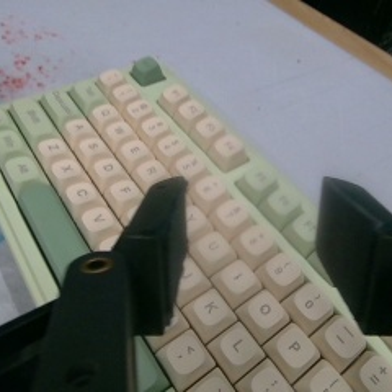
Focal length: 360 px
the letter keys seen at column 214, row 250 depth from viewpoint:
16.8 cm
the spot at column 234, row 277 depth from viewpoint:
16.0 cm
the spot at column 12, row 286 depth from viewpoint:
18.0 cm
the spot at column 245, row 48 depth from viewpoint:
36.5 cm
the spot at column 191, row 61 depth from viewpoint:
33.6 cm
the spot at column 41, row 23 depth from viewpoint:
34.5 cm
